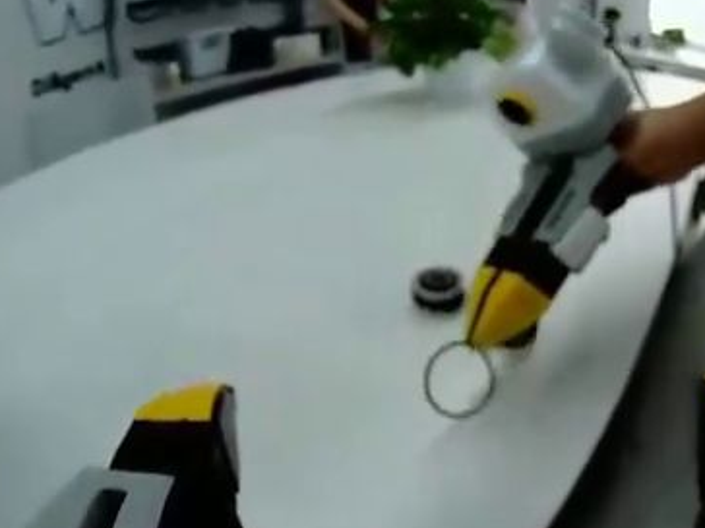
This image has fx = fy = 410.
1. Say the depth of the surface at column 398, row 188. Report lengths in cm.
51.9
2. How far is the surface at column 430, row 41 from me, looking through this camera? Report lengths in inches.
31.8
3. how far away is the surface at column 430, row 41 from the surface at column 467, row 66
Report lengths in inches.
4.3
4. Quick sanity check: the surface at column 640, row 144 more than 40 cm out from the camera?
no
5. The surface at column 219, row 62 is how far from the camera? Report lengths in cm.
218.2
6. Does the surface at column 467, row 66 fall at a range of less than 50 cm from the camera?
no
